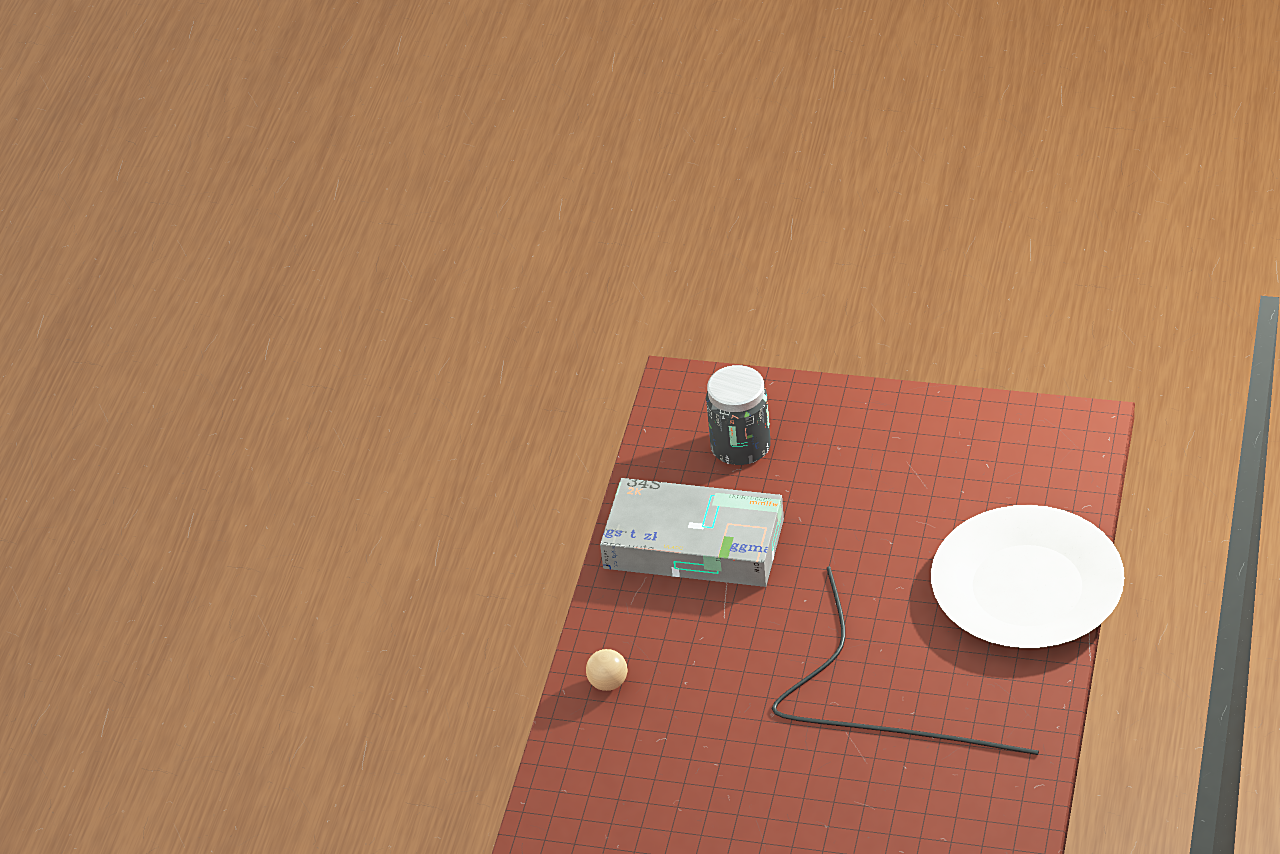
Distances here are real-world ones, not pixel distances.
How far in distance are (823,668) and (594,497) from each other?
142.2cm

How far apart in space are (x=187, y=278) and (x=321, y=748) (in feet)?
3.370

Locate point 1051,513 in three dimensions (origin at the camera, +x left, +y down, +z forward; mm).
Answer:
(-438, 92, 3360)

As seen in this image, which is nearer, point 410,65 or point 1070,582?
point 1070,582

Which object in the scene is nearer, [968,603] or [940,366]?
[968,603]

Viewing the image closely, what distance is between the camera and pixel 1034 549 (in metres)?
3.345

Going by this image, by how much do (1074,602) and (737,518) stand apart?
367mm

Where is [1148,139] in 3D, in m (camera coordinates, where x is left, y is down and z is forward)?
(-0.823, -0.465, 5.109)

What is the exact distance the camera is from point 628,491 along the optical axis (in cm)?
340.5

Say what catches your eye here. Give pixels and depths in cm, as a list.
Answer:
- box (692, 532): 335.5 cm
- plate (1027, 576): 331.9 cm

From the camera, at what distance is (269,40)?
5486mm

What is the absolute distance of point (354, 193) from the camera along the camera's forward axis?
5178 millimetres

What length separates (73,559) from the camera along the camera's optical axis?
4.645 metres

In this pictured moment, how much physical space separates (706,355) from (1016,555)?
5.073 feet

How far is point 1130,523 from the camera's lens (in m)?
4.521

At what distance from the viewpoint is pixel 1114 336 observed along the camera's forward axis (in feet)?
15.728

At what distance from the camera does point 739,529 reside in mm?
3352

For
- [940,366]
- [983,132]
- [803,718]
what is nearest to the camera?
[803,718]
